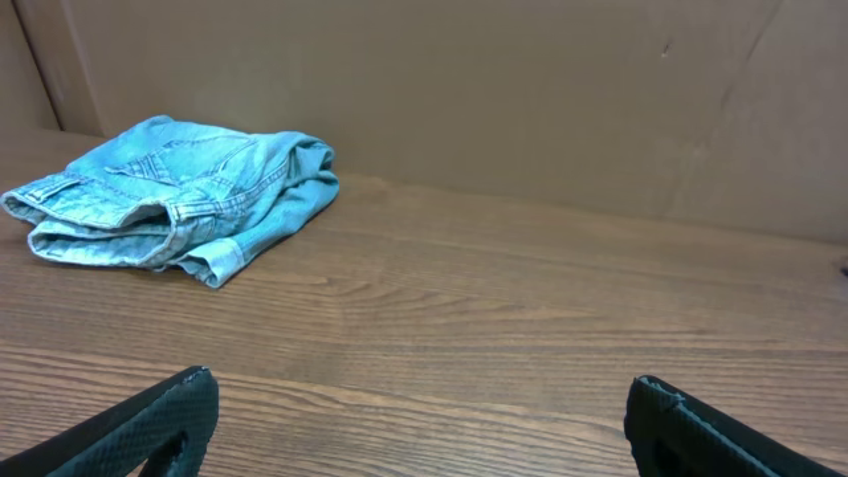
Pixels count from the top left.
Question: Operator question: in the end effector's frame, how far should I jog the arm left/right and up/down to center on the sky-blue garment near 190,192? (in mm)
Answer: Left 197mm; down 50mm.

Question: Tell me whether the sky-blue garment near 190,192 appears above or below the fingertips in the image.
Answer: Above.

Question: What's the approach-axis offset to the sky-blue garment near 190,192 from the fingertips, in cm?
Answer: Roughly 26.8cm.

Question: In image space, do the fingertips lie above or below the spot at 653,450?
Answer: Above.

